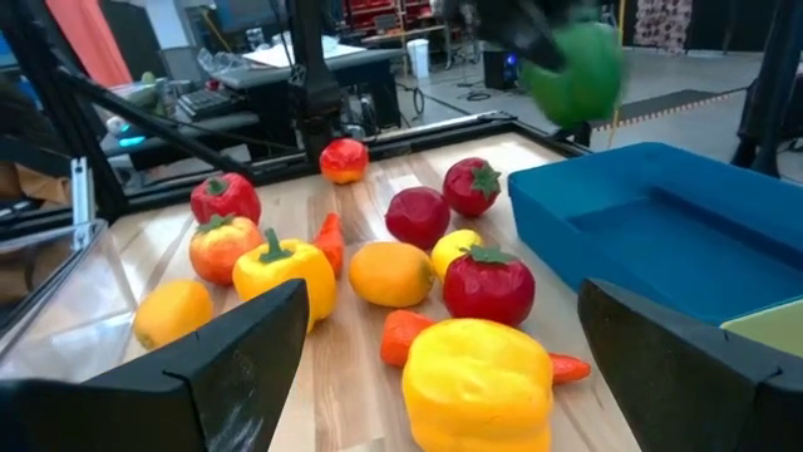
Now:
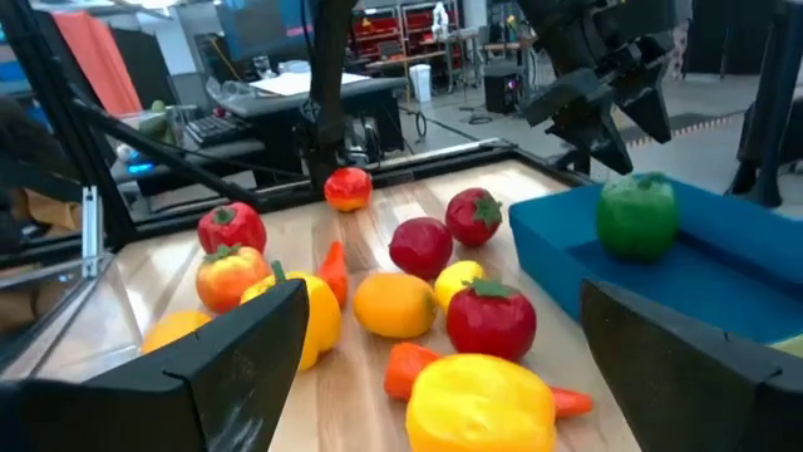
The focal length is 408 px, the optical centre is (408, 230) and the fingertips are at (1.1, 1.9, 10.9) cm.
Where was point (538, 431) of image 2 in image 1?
[535, 393]
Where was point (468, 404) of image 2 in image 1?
[464, 367]
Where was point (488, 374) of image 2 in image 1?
[485, 338]
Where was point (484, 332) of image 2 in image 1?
[482, 297]
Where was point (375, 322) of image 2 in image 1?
[371, 291]
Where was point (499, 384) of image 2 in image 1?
[496, 348]
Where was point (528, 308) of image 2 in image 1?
[527, 274]
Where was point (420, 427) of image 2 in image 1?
[417, 391]
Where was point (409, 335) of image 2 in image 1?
[405, 305]
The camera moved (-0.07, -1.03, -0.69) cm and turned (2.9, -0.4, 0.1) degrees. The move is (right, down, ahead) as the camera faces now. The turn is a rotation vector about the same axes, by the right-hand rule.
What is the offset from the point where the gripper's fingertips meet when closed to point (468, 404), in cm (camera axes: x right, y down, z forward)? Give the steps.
Same point in image 1: (464, 367)
Lens distortion: small
Without the rotation = (464, 367) rotated by (-2.9, 0.4, -0.1) degrees = (468, 390)
Parallax in y = 390 - 404 = -14 px
Pixels from centre = 390 - 230 = 160 px
Depth = (focal length · move down - pixels from centre · move ahead) / parallax = (408 · (-1.03) - 160 · (-0.69)) / (-14) = (-420.24 - (-110.4)) / (-14) = -309.84 / (-14) = 22.1 cm
Right of the camera = (x - centre x) · depth / focal length = (468 - 408) · 22.1 / 408 = 3.2 cm
Down from the camera = (y - centre y) · depth / focal length = (404 - 230) · 22.1 / 408 = 9.4 cm
From the fingertips = (right, down, depth) - fingertips = (3.2, 9.4, 22.1) - (1.1, 1.9, 10.9) = (2.1, 7.5, 11.2) cm
Between the fingers? no
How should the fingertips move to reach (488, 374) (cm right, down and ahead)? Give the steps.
Same point in image 1: (485, 338)
Lens distortion: small
Without the rotation = (485, 338) rotated by (-2.9, 0.4, -0.1) degrees = (489, 360)
Parallax in y = 360 - 374 = -14 px
Pixels from centre = 360 - 230 = 130 px
Depth = (focal length · move down - pixels from centre · move ahead) / parallax = (408 · (-1.03) - 130 · (-0.69)) / (-14) = (-420.24 - (-89.7)) / (-14) = -330.54 / (-14) = 23.6 cm
Right of the camera = (x - centre x) · depth / focal length = (488 - 408) · 23.6 / 408 = 4.6 cm
Down from the camera = (y - centre y) · depth / focal length = (374 - 230) · 23.6 / 408 = 8.3 cm
From the fingertips = (right, down, depth) - fingertips = (4.6, 8.3, 23.6) - (1.1, 1.9, 10.9) = (3.5, 6.4, 12.7) cm
Between the fingers? no
